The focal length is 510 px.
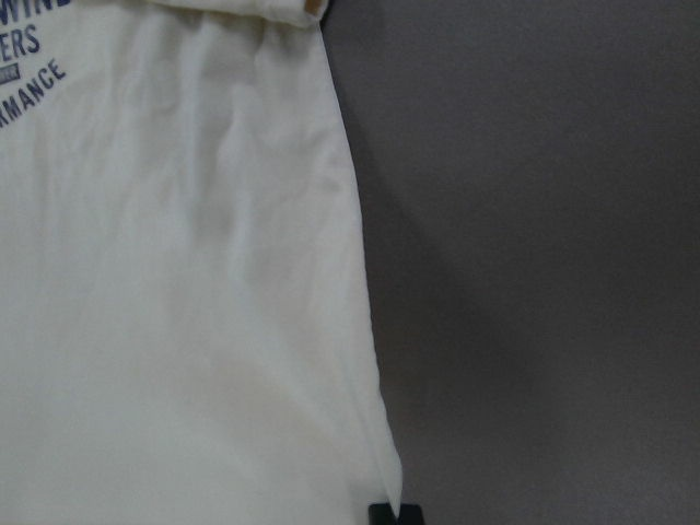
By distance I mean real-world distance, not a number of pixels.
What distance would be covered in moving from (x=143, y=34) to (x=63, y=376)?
6.24 inches

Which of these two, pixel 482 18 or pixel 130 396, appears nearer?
pixel 482 18

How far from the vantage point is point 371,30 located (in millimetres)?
200

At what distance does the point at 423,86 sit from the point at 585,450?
0.16m

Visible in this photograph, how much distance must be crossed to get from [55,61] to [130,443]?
0.574 feet

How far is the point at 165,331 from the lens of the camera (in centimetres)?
22.3

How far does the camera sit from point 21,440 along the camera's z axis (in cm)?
24.2

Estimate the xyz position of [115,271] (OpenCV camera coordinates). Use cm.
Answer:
(-10.6, 0.5, 22.6)

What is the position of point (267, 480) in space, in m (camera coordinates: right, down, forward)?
(-0.036, 0.093, 0.215)

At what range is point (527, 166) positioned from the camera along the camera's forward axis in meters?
0.19

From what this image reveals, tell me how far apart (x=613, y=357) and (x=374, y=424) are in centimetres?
9.5

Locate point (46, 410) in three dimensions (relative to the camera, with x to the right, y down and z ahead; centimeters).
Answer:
(-14.4, 7.1, 23.8)

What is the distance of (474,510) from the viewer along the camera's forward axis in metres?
0.21

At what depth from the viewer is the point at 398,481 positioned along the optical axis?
0.17 metres

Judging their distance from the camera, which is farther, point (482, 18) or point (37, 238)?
point (37, 238)

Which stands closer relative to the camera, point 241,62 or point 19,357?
point 241,62

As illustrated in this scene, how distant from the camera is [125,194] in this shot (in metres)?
0.22

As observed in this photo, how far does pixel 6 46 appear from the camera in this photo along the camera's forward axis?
229 mm

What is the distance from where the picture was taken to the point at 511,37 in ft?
0.62

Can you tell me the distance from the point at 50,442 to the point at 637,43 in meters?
0.30

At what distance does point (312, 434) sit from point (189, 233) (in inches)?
3.91
